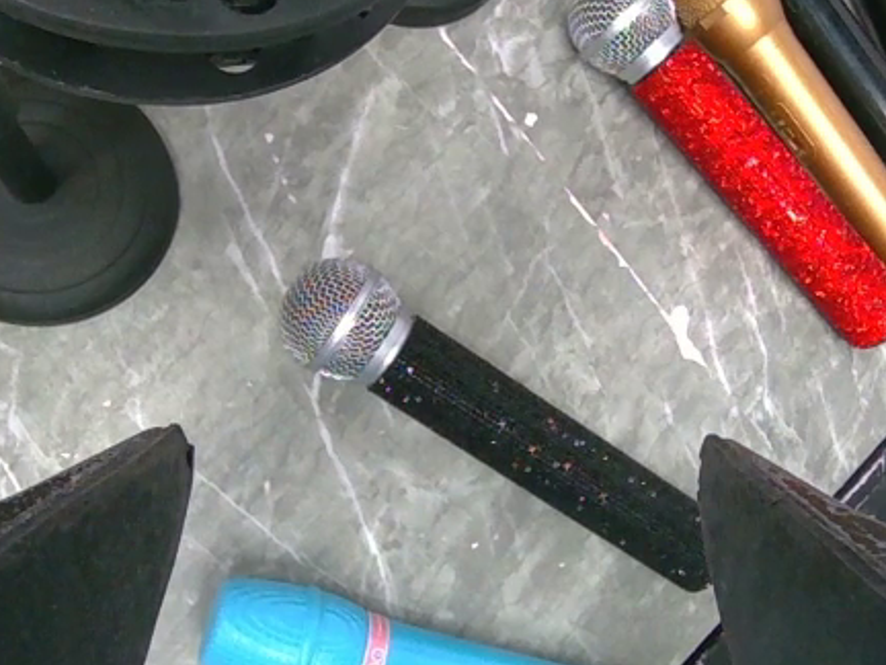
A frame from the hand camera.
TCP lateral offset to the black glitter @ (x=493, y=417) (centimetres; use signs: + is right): +1
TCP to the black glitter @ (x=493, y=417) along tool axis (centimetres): 14
